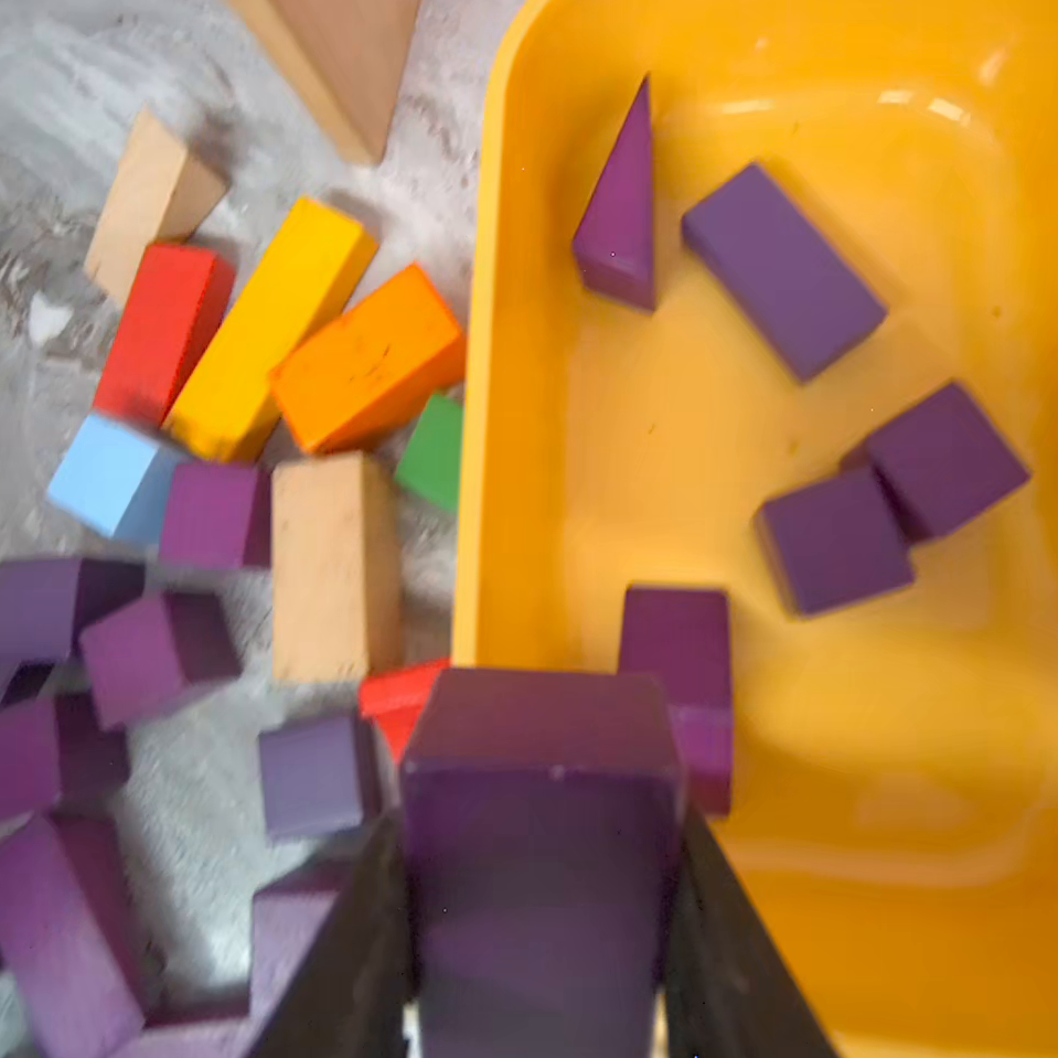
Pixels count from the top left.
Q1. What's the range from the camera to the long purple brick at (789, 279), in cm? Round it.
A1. Maybe 22 cm.

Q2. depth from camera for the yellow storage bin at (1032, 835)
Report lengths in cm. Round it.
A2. Roughly 19 cm.

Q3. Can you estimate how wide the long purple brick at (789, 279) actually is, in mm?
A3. I'd estimate 31 mm.

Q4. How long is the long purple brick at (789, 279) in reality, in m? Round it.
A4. That's around 0.06 m.

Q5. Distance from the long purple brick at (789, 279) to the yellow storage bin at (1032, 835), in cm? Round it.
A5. roughly 15 cm

